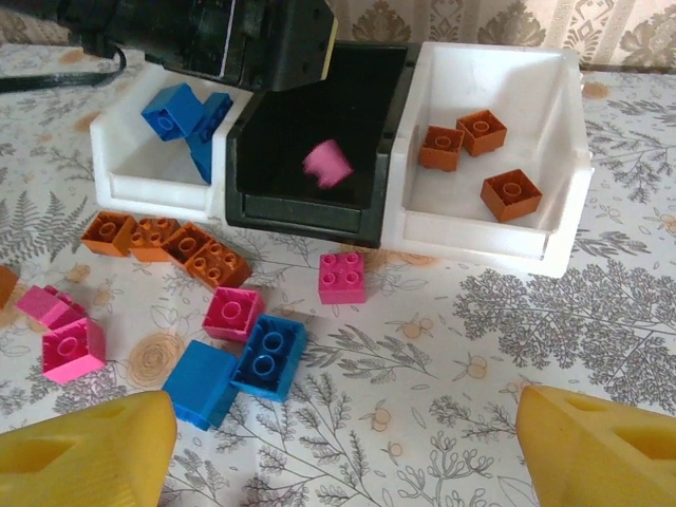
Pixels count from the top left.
Question: How long is the blue brick at column 278, row 340 in actual size? Answer in a sentence.
Answer: The length of the blue brick at column 278, row 340 is about 2.0 in.

Question: What would you say the width of the blue brick at column 278, row 340 is? Answer in a sentence.
Answer: To fit around the blue brick at column 278, row 340, the fingers should spread 1.4 in.

Question: The pink brick at column 341, row 269: how wide? Answer in a sentence.
Answer: The width of the pink brick at column 341, row 269 is 1.2 in.

Question: distance from camera to the magenta brick at column 233, row 312? Answer in a sentence.
Answer: The distance between the lens and the magenta brick at column 233, row 312 is 11.2 in.

Question: the depth at the pink brick at column 341, row 269? Answer in a sentence.
Answer: The pink brick at column 341, row 269 has a depth from the camera of 11.5 in.

